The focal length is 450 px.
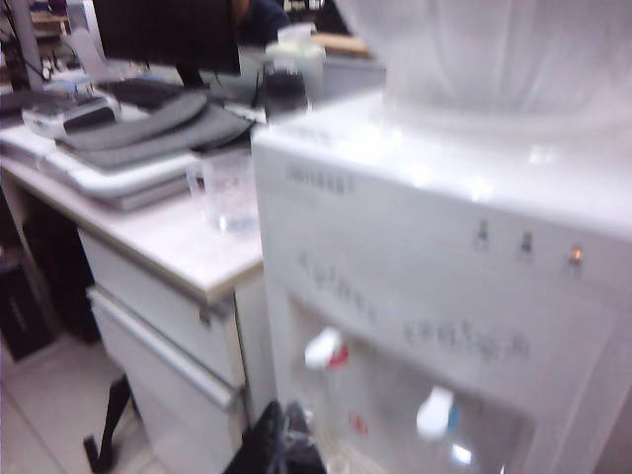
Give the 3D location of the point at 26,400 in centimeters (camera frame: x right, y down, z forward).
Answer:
(-90.4, 50.4, 137.4)

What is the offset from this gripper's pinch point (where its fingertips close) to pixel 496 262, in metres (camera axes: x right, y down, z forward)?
(0.109, -0.022, 0.163)

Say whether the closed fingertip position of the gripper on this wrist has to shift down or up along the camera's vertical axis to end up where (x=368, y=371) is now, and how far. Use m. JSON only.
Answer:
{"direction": "down", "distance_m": 0.087}

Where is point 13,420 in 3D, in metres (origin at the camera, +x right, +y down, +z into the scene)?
(-0.906, 0.542, 1.315)

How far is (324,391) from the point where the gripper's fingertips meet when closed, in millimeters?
427

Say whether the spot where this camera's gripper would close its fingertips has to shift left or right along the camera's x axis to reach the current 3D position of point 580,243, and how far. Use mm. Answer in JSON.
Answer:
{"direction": "right", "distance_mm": 139}

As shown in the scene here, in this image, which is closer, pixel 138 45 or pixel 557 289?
pixel 557 289

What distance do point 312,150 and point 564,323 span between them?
0.648 feet

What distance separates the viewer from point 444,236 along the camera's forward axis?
0.275m

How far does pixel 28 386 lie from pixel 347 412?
1367 mm

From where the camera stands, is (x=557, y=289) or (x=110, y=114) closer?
(x=557, y=289)

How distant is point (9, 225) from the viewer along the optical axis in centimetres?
150.2

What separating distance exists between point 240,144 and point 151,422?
2.091ft

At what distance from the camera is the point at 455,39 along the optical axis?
0.265 m

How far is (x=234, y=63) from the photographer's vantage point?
38.73 inches

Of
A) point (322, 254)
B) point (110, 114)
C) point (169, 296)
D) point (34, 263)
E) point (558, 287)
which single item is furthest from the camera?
point (34, 263)

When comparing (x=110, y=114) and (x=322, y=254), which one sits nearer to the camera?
(x=322, y=254)

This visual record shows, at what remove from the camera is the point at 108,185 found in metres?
0.681

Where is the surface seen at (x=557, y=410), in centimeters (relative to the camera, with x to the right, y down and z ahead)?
(14.2, 10.5, 27.2)

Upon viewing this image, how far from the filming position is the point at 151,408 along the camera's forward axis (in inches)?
36.53

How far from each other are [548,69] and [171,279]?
487mm

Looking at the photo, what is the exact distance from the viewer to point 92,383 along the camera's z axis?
1413mm

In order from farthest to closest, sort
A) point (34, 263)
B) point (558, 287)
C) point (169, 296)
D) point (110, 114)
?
point (34, 263) → point (110, 114) → point (169, 296) → point (558, 287)

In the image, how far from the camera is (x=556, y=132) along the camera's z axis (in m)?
0.292

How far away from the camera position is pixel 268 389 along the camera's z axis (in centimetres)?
67.5

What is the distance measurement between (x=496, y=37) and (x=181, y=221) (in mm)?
538

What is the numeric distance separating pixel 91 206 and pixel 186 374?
1.048ft
